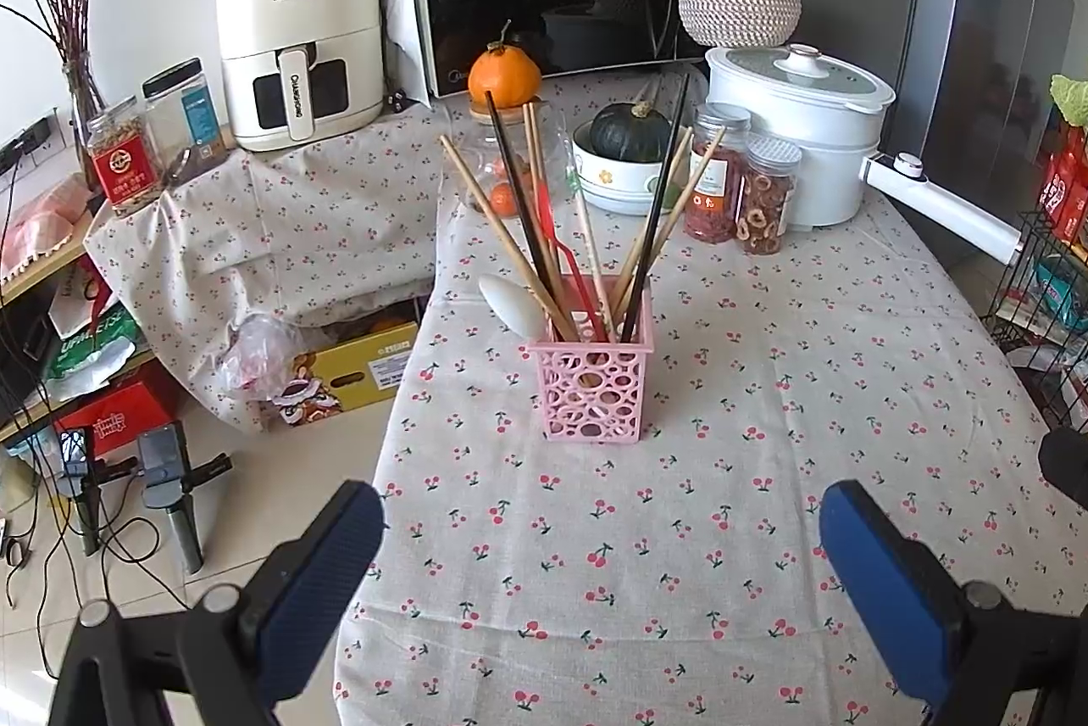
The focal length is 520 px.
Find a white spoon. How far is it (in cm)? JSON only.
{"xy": [516, 308], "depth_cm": 30.3}
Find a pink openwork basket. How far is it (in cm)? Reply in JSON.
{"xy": [591, 388], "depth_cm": 33.8}
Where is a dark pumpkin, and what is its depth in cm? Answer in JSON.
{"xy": [624, 131], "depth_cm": 55.8}
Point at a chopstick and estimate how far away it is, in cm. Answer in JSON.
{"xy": [558, 315], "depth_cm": 34.0}
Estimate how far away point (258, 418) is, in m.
0.70
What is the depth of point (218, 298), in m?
0.60
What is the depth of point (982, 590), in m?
0.06
